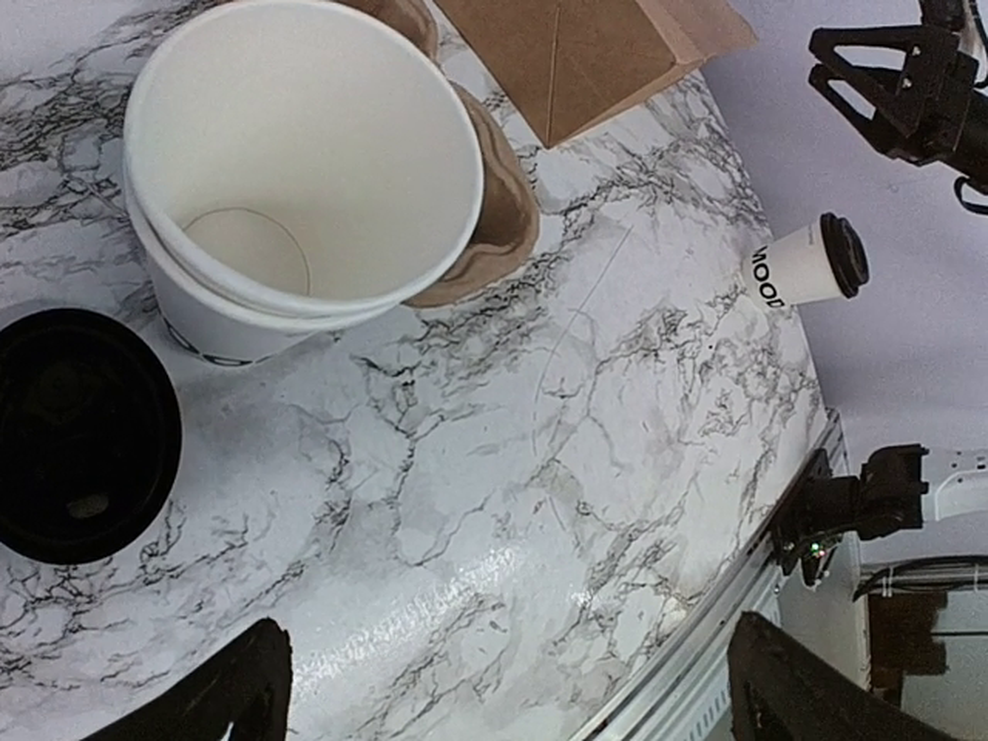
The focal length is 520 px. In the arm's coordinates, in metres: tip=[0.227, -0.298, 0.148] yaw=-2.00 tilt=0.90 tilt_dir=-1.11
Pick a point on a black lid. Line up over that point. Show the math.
Black lid: at (90, 423)
Going straight down, the gripper lands at: (304, 567)
Gap right in the image ≈ -0.093 m
Gap up in the image ≈ 0.051 m
Image right, in the arm's axes = (cos(yaw), sin(yaw)) = (cos(-2.00), sin(-2.00)) = (-0.416, -0.909)
Image up, in the arm's axes = (-sin(yaw), cos(yaw)) = (0.909, -0.416)
Move = gap right × image right + gap up × image up = -0.093 × (-0.416, -0.909) + 0.051 × (0.909, -0.416) = (0.085, 0.063) m
Target = tip + move = (0.227, -0.298) + (0.085, 0.063) = (0.312, -0.235) m
Distance to move = √(0.085² + 0.063²) = 0.106 m
Lined up before moving (within 0.02 m)? 0.106 ≥ 0.02, so no
